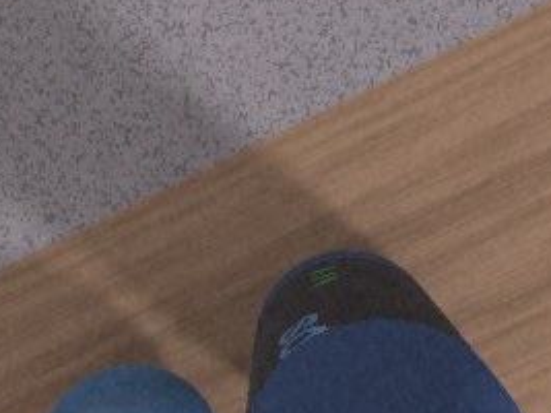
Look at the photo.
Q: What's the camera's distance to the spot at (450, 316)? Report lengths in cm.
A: Roughly 27.5 cm.
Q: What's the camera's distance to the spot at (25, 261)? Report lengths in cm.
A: Roughly 27.4 cm.
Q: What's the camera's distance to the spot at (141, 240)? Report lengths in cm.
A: Roughly 27.3 cm.
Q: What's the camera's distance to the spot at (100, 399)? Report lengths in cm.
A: Roughly 23.5 cm.
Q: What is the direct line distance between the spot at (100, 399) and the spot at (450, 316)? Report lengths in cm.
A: Somewhere around 11.9 cm.
